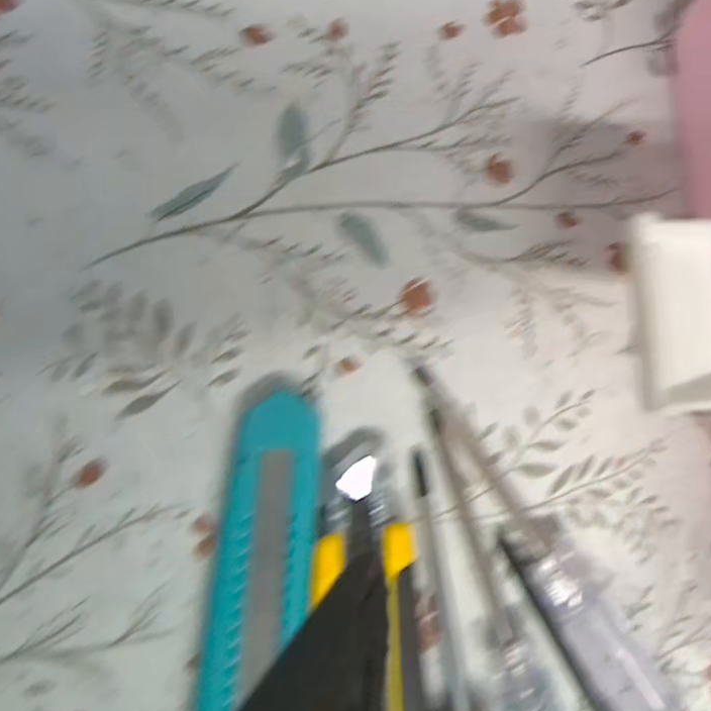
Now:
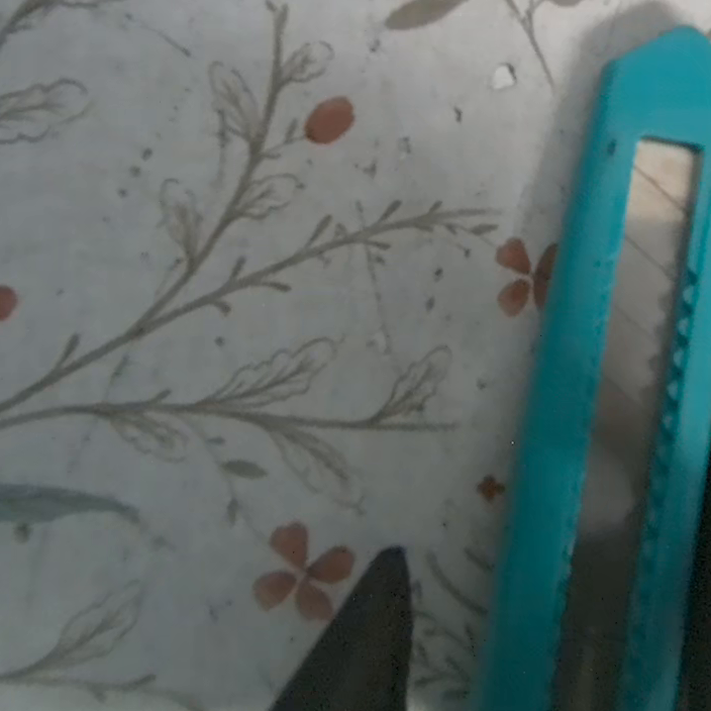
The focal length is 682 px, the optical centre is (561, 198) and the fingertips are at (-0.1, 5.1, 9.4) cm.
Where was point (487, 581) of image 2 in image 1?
out of view
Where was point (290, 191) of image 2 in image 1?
[67, 517]
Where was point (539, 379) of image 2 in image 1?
[214, 593]
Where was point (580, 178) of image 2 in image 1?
[232, 476]
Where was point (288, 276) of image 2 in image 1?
[66, 566]
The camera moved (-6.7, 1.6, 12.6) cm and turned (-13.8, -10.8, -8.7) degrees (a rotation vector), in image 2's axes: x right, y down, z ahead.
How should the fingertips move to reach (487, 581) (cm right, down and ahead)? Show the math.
Same point in image 1: out of view, so can't triangulate
Depth by eye ≈ 10.8 cm
Right of the camera ≈ -1.2 cm
Down from the camera ≈ 5.7 cm
Offset = (right, down, depth) − fingertips = (-1.2, 5.7, 10.8) − (-0.1, 5.1, 9.4) = (-1.1, 0.6, 1.4) cm
Would closing now pinch that exact spot? maybe
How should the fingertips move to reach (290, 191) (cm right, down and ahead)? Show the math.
Same point in image 1: (67, 517)
Lens distortion: small, but non-square pixels can throw off triangulation
Depth by eye ≈ 10.4 cm
Right of the camera = (x − centre x) × depth ÷ focal length = (290 − 561) × 10.4 ÷ 682 = -4.1 cm
Down from the camera = (y − centre y) × depth ÷ focal length = (191 − 198) × 10.4 ÷ 682 = -0.1 cm
Offset = (right, down, depth) − fingertips = (-4.1, -0.1, 10.4) − (-0.1, 5.1, 9.4) = (-4.0, -5.2, 1.0) cm
Would closing now pinch that exact spot? no
